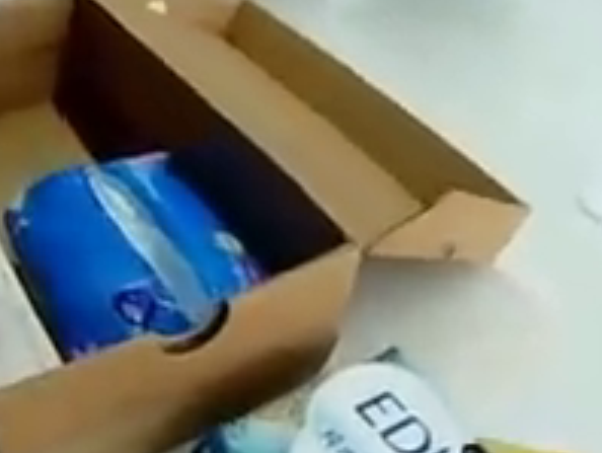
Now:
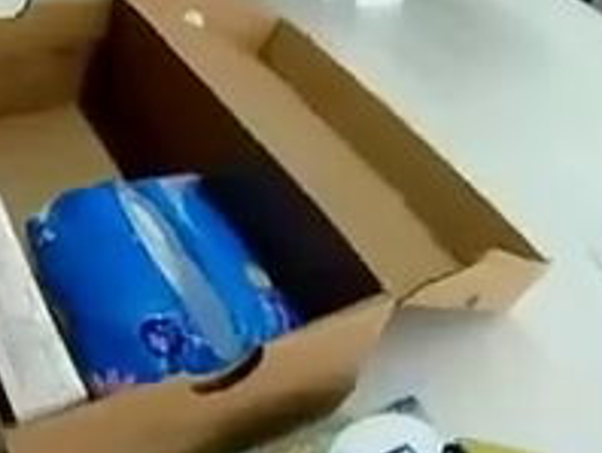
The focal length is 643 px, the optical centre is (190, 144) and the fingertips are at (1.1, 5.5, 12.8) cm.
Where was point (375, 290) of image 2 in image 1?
[341, 241]
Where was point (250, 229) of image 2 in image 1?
[219, 198]
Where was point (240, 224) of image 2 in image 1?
[208, 194]
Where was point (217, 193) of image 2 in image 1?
[185, 167]
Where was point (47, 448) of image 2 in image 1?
[24, 415]
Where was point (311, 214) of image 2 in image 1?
[277, 178]
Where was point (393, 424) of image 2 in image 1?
[374, 373]
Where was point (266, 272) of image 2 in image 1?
[235, 236]
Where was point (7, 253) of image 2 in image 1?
out of view
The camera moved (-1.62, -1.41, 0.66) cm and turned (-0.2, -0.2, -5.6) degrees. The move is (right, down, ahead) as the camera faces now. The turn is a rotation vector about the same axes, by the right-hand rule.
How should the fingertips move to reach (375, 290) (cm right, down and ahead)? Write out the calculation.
Same point in image 1: (341, 241)
Lens distortion: too large to triangulate
Depth ≈ 24.2 cm
Right of the camera ≈ 7.3 cm
Down from the camera ≈ 5.8 cm
Offset = (right, down, depth) - fingertips = (7.3, 5.8, 24.2) - (1.1, 5.5, 12.8) = (6.2, 0.3, 11.4) cm
Would closing now pinch that exact spot? no
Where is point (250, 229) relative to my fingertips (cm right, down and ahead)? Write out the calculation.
Same point in image 1: (219, 198)
Lens distortion: small
With the camera's turn undone = (219, 198) rotated by (0.2, 0.2, 5.6) degrees = (216, 198)
Disparity in x = 216 - 250 = -34 px
Pixels from centre = 216 - 190 = 26 px
Depth = (focal length · move right - pixels from centre · move ahead) / disparity = (643 · (-1.62) - 26 · 0.66) / (-34) = (-1041.66 - 17.16) / (-34) = -1058.82 / (-34) = 31.1 cm
Right of the camera = (x - centre x) · depth / focal length = (250 - 190) · 31.1 / 643 = 2.9 cm
Down from the camera = (y - centre y) · depth / focal length = (229 - 144) · 31.1 / 643 = 4.1 cm
Offset = (right, down, depth) - fingertips = (2.9, 4.1, 31.1) - (1.1, 5.5, 12.8) = (1.8, -1.4, 18.3) cm
Would closing now pinch that exact spot? no
